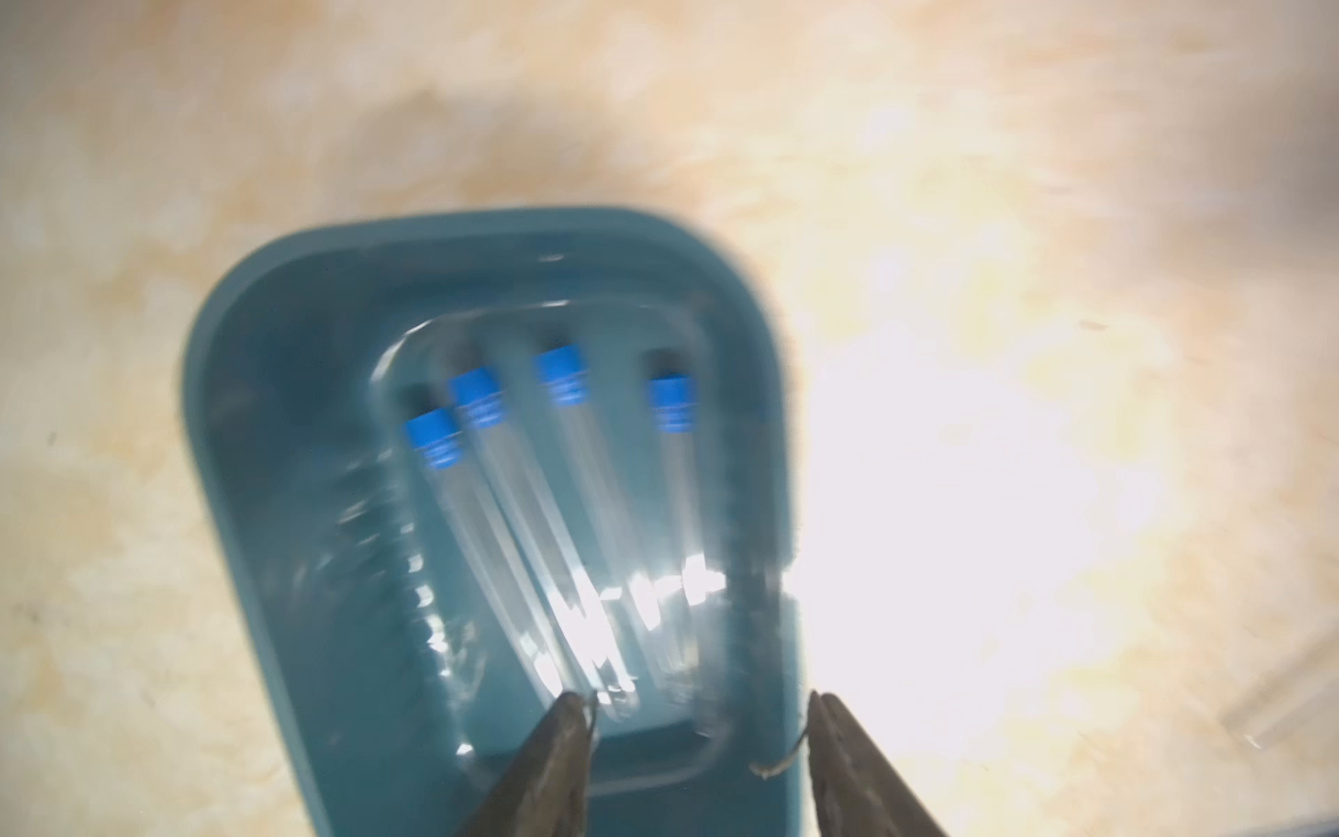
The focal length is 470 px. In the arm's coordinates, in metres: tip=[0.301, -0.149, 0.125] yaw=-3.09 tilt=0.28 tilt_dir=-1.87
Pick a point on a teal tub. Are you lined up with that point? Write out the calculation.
Teal tub: at (254, 434)
Spot straight below the gripper: (660, 516)
Gap right in the image ~ -0.118 m
Gap up in the image ~ 0.045 m
Image right, in the arm's axes = (cos(yaw), sin(yaw)) = (cos(-3.09), sin(-3.09)) = (-0.999, -0.052)
Image up, in the arm's axes = (-sin(yaw), cos(yaw)) = (0.052, -0.999)
Move = gap right * image right + gap up * image up = -0.118 * (-0.999, -0.052) + 0.045 * (0.052, -0.999) = (0.120, -0.039) m
New position = tip + move = (0.301, -0.149) + (0.120, -0.039) = (0.421, -0.188) m
Distance to move = sqrt(0.120**2 + (-0.039)**2) = 0.126 m
Lined up (within 0.02 m)? 0.126 >= 0.02, so no
